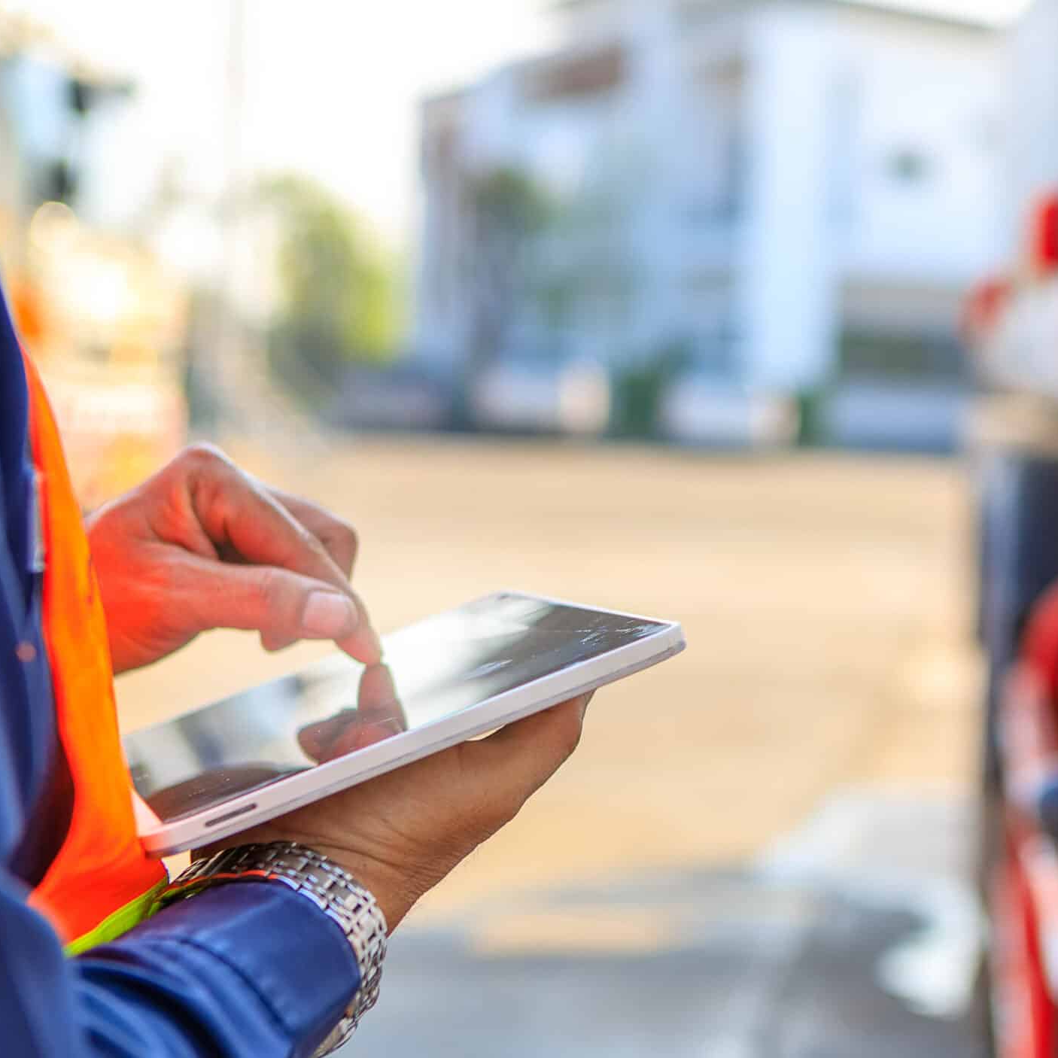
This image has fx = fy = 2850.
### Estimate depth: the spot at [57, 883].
About 918mm

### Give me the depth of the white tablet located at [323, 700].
About 1095mm

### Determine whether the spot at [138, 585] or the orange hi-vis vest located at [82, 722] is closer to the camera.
The orange hi-vis vest located at [82, 722]

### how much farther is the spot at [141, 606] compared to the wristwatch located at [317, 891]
About 163mm

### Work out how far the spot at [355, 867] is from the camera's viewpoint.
About 970mm

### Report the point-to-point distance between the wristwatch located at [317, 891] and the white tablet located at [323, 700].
About 162mm

